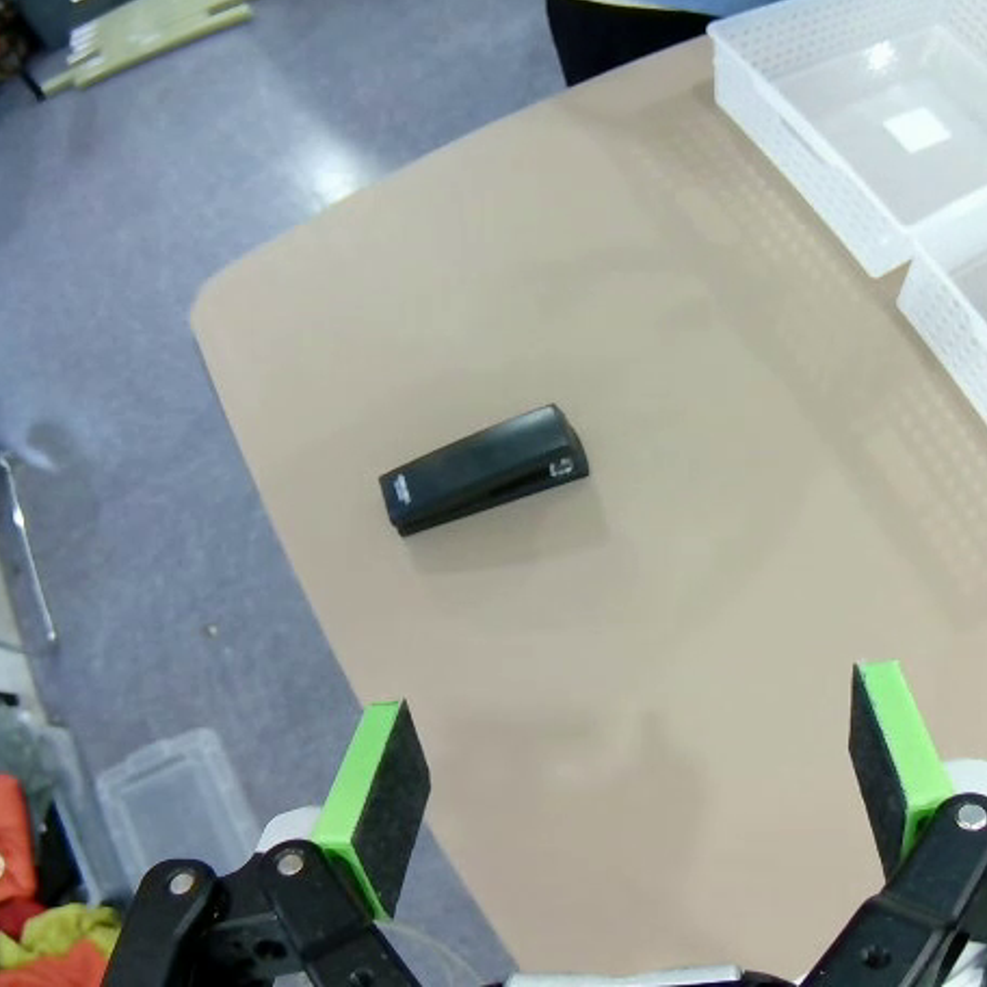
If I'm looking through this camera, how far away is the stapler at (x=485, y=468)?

around 430mm

